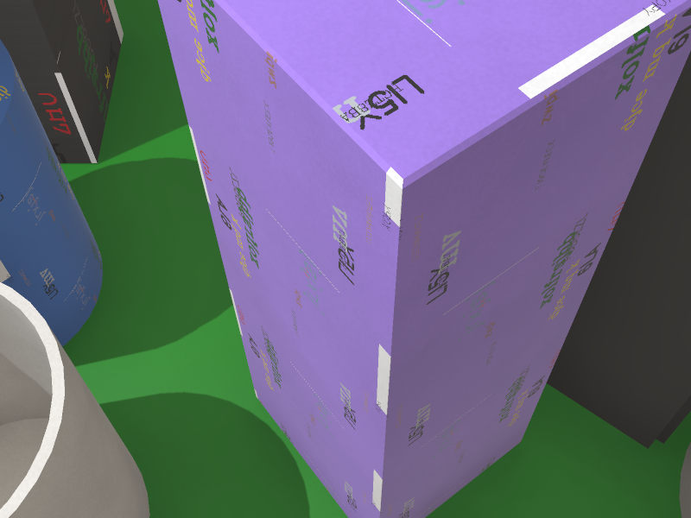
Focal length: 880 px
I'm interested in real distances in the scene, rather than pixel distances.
The Euclidean distance from pixel column 484, row 333 to pixel column 376, row 477 measures 6.0 centimeters.
Seen from the camera, pixel column 459, row 51 lies at a depth of 13.4 centimeters.
The camera is separated from pixel column 393, row 382 by 17.7 centimeters.
The distance from pixel column 459, row 51 to pixel column 413, row 485 is 15.4 centimeters.
From where the picture was taken, pixel column 475, row 306 is about 17.6 centimeters away.
The direct distance between pixel column 393, row 382 and pixel column 475, row 306 works out to 2.2 centimeters.
From the viewpoint of this photo, pixel column 484, row 333 is 19.3 centimeters away.
